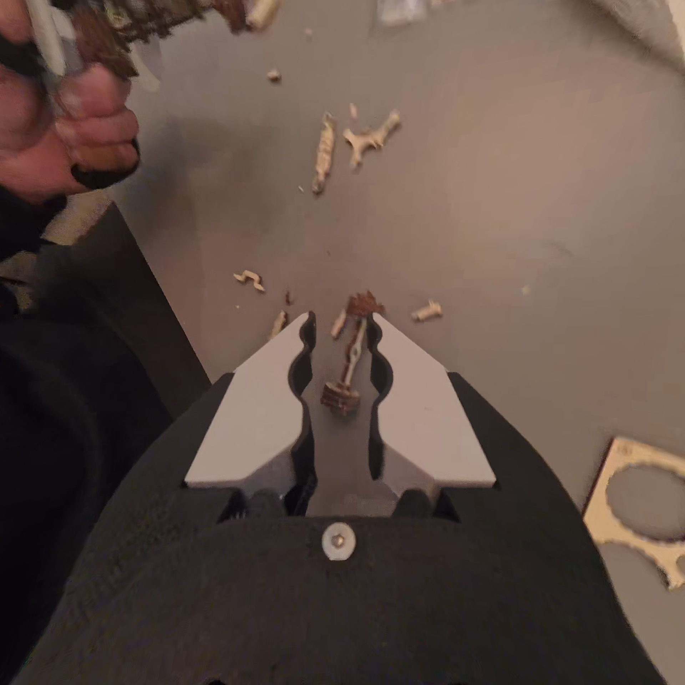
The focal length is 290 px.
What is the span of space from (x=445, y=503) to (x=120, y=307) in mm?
337

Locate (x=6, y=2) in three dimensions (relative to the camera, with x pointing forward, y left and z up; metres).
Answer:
(0.148, 0.173, 0.175)

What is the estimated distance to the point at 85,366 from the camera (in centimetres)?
21.7

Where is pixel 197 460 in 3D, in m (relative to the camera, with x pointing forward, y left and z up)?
(0.066, 0.034, -0.027)

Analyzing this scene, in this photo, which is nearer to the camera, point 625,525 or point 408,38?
point 625,525

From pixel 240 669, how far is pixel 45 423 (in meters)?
0.214

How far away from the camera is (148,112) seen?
0.297m

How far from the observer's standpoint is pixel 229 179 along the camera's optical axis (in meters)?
0.243

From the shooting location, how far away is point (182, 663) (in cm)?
3.7

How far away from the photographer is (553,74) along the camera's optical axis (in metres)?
0.153

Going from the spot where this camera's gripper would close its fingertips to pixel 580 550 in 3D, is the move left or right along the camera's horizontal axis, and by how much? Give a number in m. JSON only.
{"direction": "right", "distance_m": 0.043}

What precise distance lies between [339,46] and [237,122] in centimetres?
9.9

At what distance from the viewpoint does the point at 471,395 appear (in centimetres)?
8.5

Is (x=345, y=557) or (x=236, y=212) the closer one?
(x=345, y=557)

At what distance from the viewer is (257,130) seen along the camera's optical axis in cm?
23.5

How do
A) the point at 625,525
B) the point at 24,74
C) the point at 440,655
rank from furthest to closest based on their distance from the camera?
the point at 24,74 → the point at 625,525 → the point at 440,655

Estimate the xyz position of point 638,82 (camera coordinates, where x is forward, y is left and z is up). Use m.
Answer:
(0.138, -0.143, 0.125)

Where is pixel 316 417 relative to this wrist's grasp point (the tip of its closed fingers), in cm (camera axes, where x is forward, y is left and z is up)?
(3.9, 1.8, -6.5)

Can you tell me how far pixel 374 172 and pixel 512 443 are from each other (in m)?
0.183

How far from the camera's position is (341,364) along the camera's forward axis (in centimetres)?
18.8

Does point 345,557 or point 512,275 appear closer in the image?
point 345,557

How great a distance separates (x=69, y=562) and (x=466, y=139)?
0.323m

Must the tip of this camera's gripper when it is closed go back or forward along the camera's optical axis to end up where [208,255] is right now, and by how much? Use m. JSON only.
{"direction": "forward", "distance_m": 0.092}

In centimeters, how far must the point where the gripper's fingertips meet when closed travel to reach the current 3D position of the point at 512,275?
9.3

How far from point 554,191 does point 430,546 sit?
178mm

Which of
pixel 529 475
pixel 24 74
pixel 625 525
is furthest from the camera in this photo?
pixel 24 74

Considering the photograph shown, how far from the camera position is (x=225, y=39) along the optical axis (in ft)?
0.851
